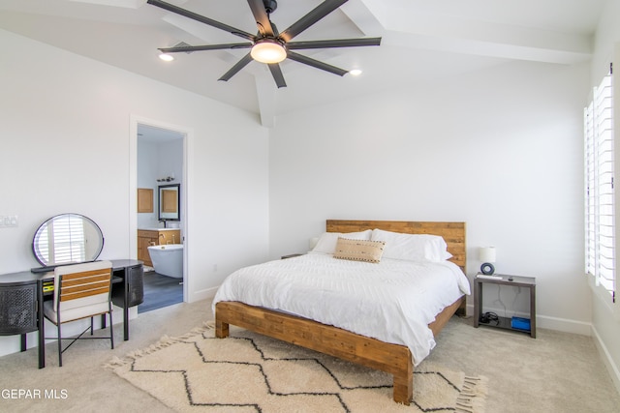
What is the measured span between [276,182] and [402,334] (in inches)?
155

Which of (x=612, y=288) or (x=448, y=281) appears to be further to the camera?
(x=448, y=281)

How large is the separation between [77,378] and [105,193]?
1933mm

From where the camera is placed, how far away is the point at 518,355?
9.06 feet

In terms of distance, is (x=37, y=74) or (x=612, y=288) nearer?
(x=612, y=288)

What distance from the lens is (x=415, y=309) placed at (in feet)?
7.30

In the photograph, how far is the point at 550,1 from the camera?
255 centimetres

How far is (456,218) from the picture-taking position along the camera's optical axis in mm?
3918

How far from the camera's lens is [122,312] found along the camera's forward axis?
3670 millimetres

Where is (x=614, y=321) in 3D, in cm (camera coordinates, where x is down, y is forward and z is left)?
(85, 235, -225)

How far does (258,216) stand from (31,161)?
10.2 ft

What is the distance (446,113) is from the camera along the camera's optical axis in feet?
13.2

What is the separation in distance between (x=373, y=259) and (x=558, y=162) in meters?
2.17

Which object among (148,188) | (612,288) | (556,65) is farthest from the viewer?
(148,188)

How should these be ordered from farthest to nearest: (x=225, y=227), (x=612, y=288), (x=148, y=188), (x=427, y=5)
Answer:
(x=148, y=188), (x=225, y=227), (x=427, y=5), (x=612, y=288)

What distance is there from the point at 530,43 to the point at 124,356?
4.62 meters

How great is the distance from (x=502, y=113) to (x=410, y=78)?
1.16m

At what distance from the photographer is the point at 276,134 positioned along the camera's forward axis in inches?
222

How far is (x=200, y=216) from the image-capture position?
15.0ft

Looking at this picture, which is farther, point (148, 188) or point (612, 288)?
point (148, 188)

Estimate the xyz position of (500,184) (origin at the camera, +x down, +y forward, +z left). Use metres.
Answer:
(-0.25, 3.64, -2.18)

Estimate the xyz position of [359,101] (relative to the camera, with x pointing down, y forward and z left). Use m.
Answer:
(-1.56, 4.71, -0.74)

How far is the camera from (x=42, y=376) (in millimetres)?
2463
